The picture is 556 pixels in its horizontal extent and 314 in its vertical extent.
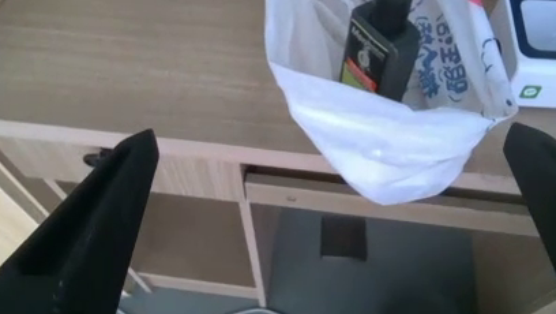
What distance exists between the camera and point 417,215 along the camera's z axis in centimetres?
52.5

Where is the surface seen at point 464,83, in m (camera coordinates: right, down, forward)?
(0.171, -0.066, 0.409)

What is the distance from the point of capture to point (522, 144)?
118mm

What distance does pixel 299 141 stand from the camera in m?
0.434

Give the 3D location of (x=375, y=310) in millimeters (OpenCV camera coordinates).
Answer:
(224, 354, 1024)

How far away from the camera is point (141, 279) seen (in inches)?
38.40

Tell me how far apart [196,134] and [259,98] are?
0.249ft

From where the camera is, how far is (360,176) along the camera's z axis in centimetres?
37.7

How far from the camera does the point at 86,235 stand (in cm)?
9.0

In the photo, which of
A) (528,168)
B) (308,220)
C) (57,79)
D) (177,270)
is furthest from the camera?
(308,220)

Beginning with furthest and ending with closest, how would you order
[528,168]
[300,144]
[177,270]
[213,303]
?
1. [213,303]
2. [177,270]
3. [300,144]
4. [528,168]

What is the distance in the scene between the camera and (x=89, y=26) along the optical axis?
1.715 feet

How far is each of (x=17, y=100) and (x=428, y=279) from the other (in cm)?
93.6

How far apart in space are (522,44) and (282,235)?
0.794 meters

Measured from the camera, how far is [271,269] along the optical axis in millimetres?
1074

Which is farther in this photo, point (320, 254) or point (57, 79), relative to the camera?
point (320, 254)

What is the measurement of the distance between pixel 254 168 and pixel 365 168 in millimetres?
186

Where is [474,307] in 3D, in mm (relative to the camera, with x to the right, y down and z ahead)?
(455, 350, 1023)

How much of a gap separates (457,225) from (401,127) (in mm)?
253

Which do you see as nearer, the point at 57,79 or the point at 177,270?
the point at 57,79

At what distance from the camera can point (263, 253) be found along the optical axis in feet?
2.775

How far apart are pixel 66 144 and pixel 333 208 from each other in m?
0.306

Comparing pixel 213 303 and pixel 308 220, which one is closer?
pixel 213 303
